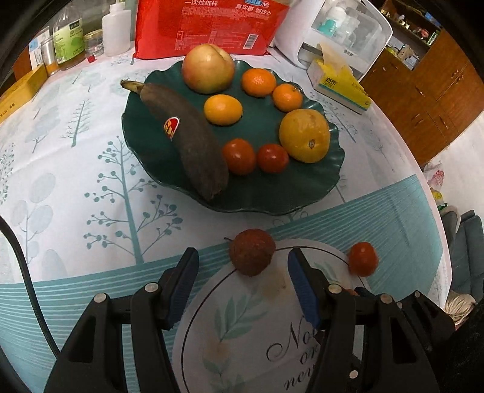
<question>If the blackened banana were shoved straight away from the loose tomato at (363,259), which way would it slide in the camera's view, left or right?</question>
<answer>Left</answer>
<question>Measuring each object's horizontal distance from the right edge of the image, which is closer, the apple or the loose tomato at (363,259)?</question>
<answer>The loose tomato</answer>
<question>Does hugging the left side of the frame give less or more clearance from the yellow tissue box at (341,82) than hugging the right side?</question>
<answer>More</answer>
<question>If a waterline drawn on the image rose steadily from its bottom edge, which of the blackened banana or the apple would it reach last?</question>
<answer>The apple</answer>
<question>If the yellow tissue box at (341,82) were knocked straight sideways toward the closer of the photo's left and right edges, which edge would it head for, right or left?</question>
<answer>Right</answer>
